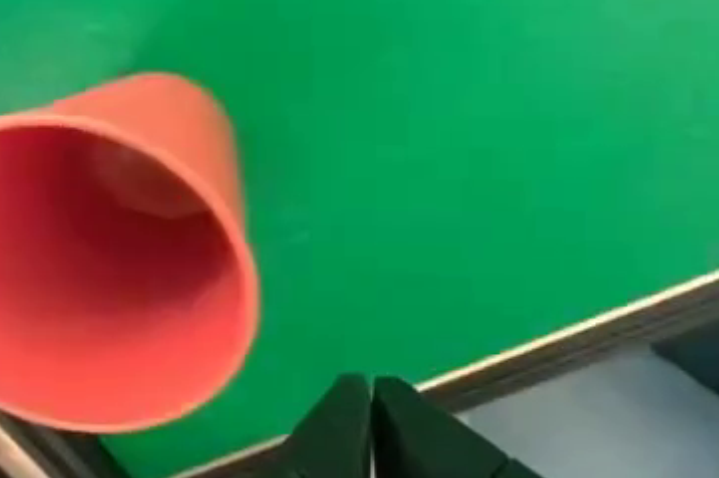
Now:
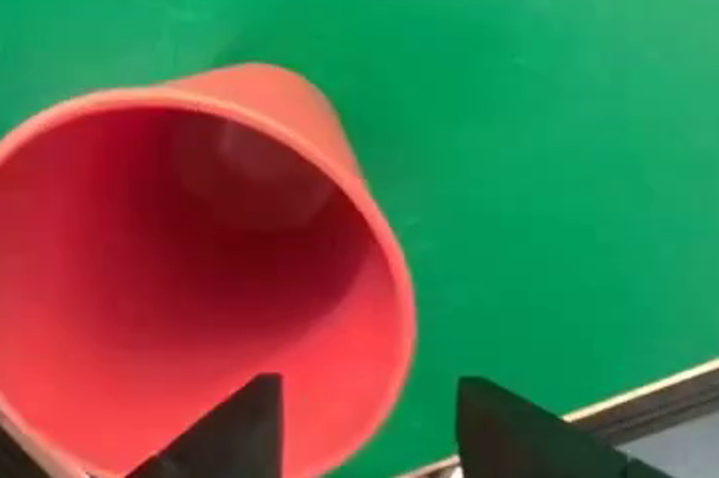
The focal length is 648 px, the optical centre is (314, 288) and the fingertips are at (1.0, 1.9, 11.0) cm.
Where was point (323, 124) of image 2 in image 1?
[205, 137]
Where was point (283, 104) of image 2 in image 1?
[166, 120]
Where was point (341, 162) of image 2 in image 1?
[214, 178]
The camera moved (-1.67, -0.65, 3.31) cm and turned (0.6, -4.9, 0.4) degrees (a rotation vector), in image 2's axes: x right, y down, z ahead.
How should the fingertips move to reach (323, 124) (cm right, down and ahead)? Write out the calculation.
Same point in image 1: (205, 137)
Lens distortion: small
Corrected for the turn = (205, 137) rotated by (-0.6, 4.9, -0.4) degrees = (260, 146)
Shift in x = 260 - 323 = -63 px
Pixels from centre = 260 - 314 = -54 px
Depth = (focal length * move right - pixels from centre * move ahead) / shift = (648 * (-1.67) - (-54) * 3.31) / (-63) = (-1082.16 - (-178.74)) / (-63) = -903.42 / (-63) = 14.3 cm
Right of the camera = (x - centre x) * depth / focal length = (323 - 314) * 14.3 / 648 = 0.2 cm
Down from the camera = (y - centre y) * depth / focal length = (124 - 288) * 14.3 / 648 = -3.6 cm
From the fingertips = (right, down, depth) - fingertips = (0.2, -3.6, 14.3) - (1.0, 1.9, 11.0) = (-0.8, -5.5, 3.3) cm
If I closed now, would that point be between the fingertips? no
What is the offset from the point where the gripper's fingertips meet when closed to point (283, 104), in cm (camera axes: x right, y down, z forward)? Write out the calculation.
Same point in image 1: (166, 120)
Lens distortion: small
Corrected for the turn = (166, 120) rotated by (-0.6, 4.9, -0.4) degrees = (223, 131)
Shift in x = 223 - 283 = -60 px
Pixels from centre = 223 - 314 = -91 px
Depth = (focal length * move right - pixels from centre * move ahead) / shift = (648 * (-1.67) - (-91) * 3.31) / (-60) = (-1082.16 - (-301.21)) / (-60) = -780.95 / (-60) = 13.0 cm
Right of the camera = (x - centre x) * depth / focal length = (283 - 314) * 13.0 / 648 = -0.6 cm
Down from the camera = (y - centre y) * depth / focal length = (104 - 288) * 13.0 / 648 = -3.7 cm
From the fingertips = (right, down, depth) - fingertips = (-0.6, -3.7, 13.0) - (1.0, 1.9, 11.0) = (-1.6, -5.6, 2.0) cm
If I closed now, would that point be between the fingertips? no
